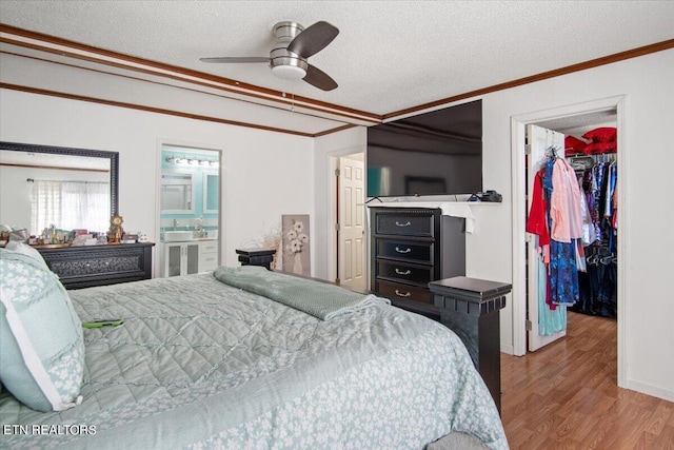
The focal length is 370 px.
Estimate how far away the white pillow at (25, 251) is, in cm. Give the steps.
Endpoints: (4, 245), (46, 262)
Physical span: about 17.0 cm
Span in pixels = sqrt((46 - 4)^2 + (262 - 245)^2) = 45 px
Depth = focal length * physical span / span in pixels = 370 * 17.0 / 45 = 139.8 cm
